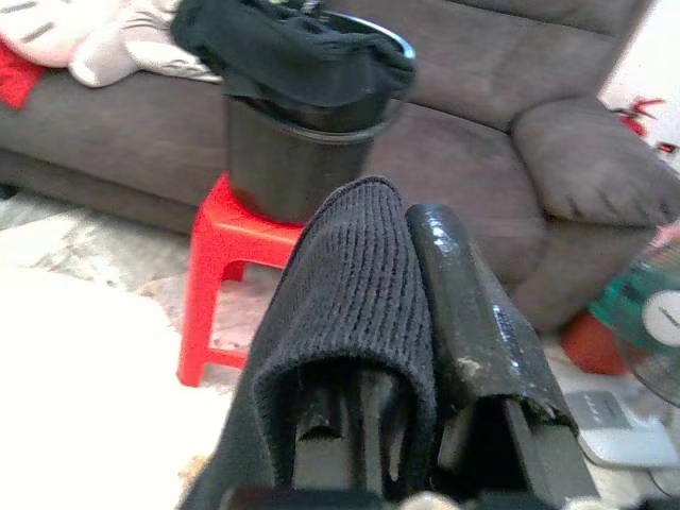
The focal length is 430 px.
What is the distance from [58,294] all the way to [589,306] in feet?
4.341

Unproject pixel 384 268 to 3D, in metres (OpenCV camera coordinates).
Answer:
(0.007, 0.003, 0.064)

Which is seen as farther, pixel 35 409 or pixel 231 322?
pixel 231 322

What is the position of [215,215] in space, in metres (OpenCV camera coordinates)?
(-0.209, -0.058, 0.722)

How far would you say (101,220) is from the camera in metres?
1.270

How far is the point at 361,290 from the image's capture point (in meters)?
0.061

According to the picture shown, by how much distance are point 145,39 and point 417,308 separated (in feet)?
3.684

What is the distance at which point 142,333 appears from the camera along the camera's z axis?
100.9 centimetres

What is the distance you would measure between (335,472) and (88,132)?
1115mm

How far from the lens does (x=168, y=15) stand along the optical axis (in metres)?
0.958

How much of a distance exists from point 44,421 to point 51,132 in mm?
629

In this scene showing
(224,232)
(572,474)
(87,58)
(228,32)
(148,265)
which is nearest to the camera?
(572,474)

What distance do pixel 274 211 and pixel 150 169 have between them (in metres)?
0.462

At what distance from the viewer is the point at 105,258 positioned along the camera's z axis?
1.159 metres

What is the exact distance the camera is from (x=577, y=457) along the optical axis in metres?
0.074

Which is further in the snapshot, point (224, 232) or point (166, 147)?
point (166, 147)

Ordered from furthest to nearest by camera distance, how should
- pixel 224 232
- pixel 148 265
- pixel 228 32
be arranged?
pixel 148 265
pixel 224 232
pixel 228 32

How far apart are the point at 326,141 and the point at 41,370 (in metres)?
0.784

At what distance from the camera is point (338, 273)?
65 millimetres

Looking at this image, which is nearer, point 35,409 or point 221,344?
point 35,409

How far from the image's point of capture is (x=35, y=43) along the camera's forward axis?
88.5cm

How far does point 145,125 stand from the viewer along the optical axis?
0.965m

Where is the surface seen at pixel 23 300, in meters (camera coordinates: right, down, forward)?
(-0.744, 0.118, 1.012)
